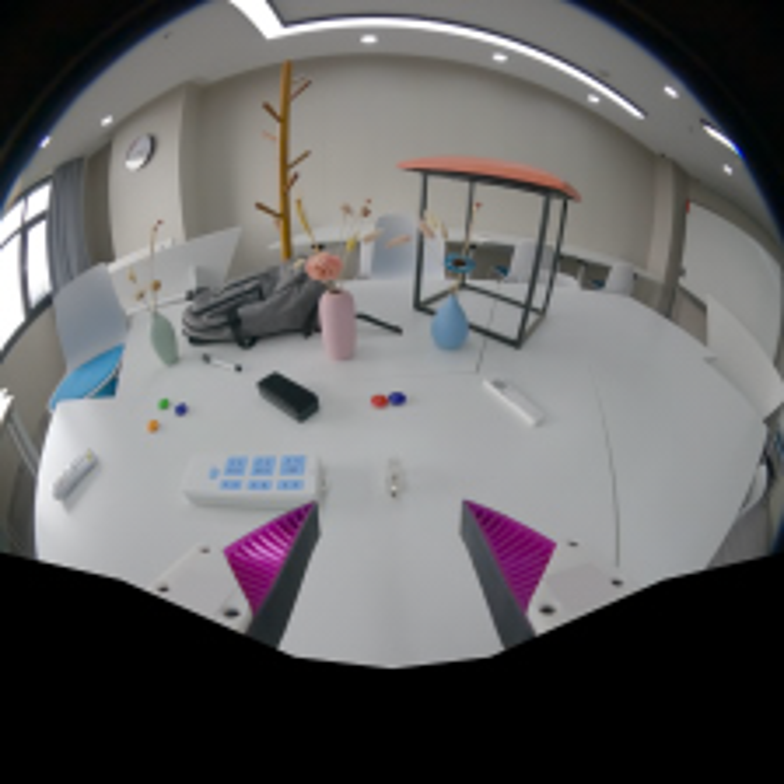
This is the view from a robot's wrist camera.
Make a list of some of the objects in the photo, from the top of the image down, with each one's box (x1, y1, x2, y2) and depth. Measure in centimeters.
blue white chair: [360, 214, 444, 280]; 160.1 cm
blue white chair: [592, 262, 637, 298]; 243.3 cm
gray backpack: [182, 266, 326, 350]; 71.7 cm
pink vase: [318, 290, 357, 360]; 62.8 cm
blue vase: [430, 294, 469, 350]; 69.3 cm
green vase: [150, 312, 178, 364]; 61.2 cm
black case: [259, 374, 318, 420]; 52.3 cm
white remote control: [483, 378, 542, 427]; 59.2 cm
white remote control: [182, 452, 322, 511]; 38.4 cm

